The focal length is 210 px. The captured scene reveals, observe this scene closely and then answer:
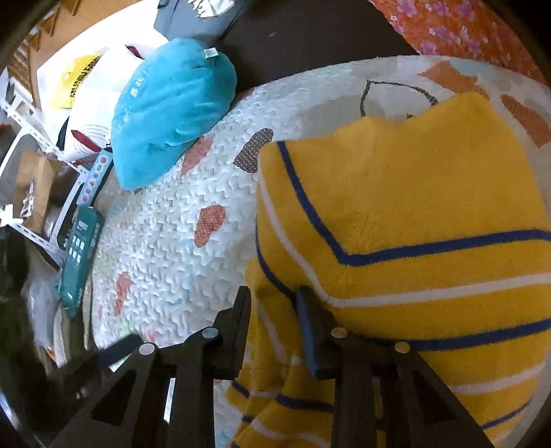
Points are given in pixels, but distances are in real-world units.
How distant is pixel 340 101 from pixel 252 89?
0.242 meters

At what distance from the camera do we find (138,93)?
0.948 ft

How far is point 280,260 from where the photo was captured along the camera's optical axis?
0.104 m

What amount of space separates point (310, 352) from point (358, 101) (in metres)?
0.273

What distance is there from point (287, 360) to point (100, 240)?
62.5 cm

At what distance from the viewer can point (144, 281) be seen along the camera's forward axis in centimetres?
30.7

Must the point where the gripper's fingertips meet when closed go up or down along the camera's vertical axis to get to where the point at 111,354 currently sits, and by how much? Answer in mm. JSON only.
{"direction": "down", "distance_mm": 75}

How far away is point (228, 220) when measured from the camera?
0.837 feet

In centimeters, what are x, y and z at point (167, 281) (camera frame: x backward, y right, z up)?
(-27.6, -15.2, -6.4)

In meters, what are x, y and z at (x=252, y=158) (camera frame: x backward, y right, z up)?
(-0.274, -0.027, 0.107)

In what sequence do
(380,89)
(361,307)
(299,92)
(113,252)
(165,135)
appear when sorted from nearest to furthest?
(361,307), (380,89), (299,92), (165,135), (113,252)

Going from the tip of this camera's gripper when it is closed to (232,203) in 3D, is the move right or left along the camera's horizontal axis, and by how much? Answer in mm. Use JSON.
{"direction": "left", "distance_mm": 51}

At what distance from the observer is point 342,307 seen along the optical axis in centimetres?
8.4

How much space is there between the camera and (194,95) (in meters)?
0.296

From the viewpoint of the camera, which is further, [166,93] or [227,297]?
[166,93]

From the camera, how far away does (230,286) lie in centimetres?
20.9

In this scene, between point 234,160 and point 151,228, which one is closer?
point 234,160

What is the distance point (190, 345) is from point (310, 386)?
59 millimetres

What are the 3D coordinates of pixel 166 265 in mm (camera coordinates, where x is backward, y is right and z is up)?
(-291, -159, -43)

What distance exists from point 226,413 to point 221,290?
0.131 m

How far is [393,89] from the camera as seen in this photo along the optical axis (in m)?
0.188

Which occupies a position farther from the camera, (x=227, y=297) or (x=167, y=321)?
(x=167, y=321)

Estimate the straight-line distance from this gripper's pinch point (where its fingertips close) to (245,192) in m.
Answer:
0.162

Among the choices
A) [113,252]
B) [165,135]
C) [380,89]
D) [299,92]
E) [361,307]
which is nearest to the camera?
[361,307]

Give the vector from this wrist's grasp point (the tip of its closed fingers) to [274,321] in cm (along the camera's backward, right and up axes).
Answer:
(2.9, 0.0, -0.6)

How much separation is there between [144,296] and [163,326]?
0.274 feet

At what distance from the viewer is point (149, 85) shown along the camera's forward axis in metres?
0.278
